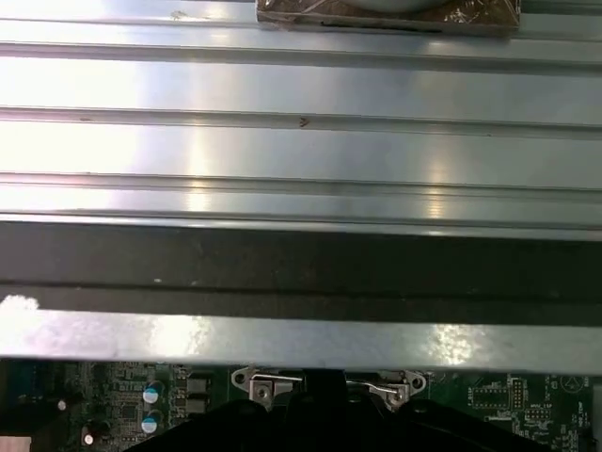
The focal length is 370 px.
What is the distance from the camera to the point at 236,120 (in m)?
0.23

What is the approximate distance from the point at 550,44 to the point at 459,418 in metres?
0.24

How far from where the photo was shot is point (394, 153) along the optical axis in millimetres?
235

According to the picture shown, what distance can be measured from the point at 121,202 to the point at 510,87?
0.26m

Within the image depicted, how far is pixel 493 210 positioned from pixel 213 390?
19.9 cm

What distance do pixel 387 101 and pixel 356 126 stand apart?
0.03m

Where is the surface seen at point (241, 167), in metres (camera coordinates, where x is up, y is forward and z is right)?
(0.039, 0.234, -0.036)

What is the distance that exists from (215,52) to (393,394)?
223 millimetres

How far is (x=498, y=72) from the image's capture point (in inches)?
9.18

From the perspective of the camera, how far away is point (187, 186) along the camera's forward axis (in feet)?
0.77

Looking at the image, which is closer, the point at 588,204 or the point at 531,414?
the point at 531,414

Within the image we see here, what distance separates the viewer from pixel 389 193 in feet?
0.78

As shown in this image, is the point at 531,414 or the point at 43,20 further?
the point at 43,20

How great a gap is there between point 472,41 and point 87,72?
0.790 feet

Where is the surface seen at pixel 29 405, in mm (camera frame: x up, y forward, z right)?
(-90, 189, -138)

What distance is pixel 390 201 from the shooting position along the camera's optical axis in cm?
23.6

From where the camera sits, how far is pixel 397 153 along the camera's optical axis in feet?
0.77

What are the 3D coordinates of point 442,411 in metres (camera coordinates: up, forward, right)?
(-0.051, 0.104, 0.041)

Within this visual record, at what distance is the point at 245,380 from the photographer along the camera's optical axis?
19.6 centimetres

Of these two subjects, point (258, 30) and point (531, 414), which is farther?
point (258, 30)

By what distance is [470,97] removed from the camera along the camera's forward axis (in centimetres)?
23.4
